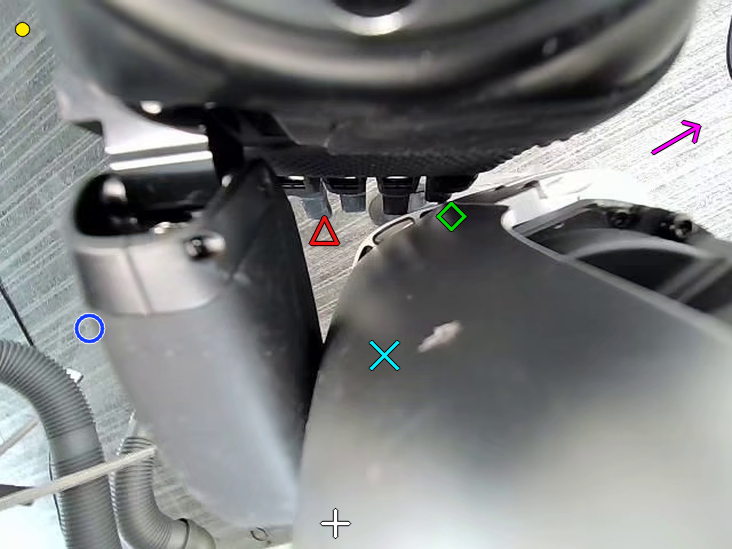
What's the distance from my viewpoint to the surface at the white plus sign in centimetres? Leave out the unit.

5.0

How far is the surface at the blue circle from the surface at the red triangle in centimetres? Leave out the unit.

59.9

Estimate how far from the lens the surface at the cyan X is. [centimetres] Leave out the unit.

7.3

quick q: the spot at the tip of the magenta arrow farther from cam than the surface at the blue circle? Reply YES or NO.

NO

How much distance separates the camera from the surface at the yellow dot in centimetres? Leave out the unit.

67.1

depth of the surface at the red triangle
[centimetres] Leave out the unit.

68.1

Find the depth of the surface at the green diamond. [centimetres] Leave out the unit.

12.4

